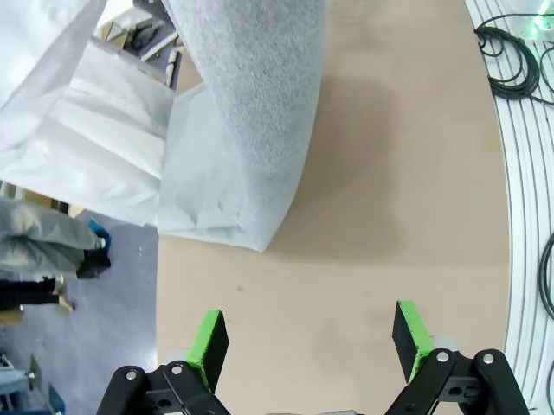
From this vantage point, how far off is the point at x=493, y=169? I need it in meters. A rough figure will do.
=> 0.36 meters
Depth estimate for the point at x=467, y=36, please. I need it in meters. A rough figure will do.
=> 0.39 meters
So which is further, the point at x=40, y=239 or the point at x=383, y=89?
=> the point at x=40, y=239
Can you tell how far the point at x=301, y=359 is from the camera? I need it in meters. A rough figure will do.
=> 0.44 meters
How far off is the point at x=80, y=314 from whoever took this picture? I need it in meters. A rough figure will do.
=> 1.96 meters
Quick one: depth of the point at x=422, y=111? I need it in meters. A rough figure will do.
=> 0.41 meters
